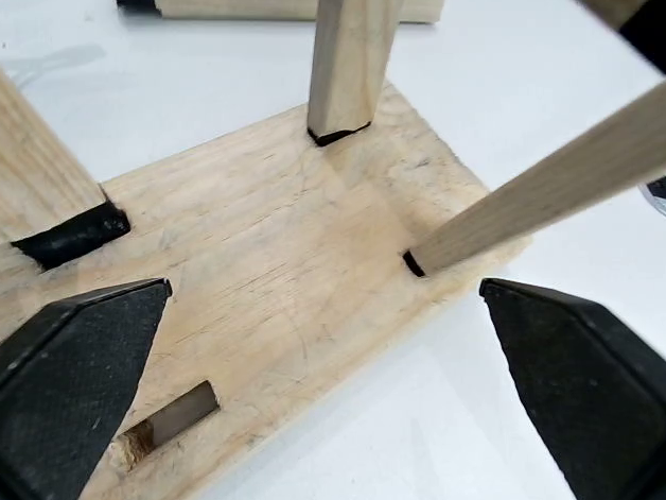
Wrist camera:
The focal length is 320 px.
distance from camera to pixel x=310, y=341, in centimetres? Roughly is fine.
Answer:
14 centimetres.
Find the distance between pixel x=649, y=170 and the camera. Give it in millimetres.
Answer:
74 millimetres.
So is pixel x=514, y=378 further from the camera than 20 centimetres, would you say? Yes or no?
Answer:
No.
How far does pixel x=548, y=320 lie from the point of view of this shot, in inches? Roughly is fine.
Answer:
3 inches.
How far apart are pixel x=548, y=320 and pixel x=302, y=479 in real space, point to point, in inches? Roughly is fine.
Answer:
5 inches.
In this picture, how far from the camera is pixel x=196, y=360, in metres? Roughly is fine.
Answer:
0.13 metres.
